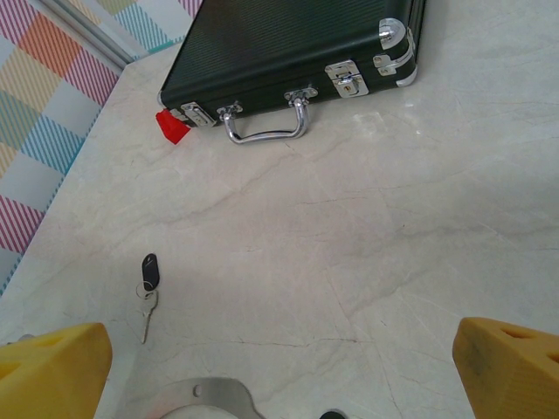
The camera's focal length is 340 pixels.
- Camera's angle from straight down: 42 deg
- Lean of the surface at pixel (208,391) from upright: 90 deg
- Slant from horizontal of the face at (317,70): 87 deg
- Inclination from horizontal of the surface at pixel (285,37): 0 deg
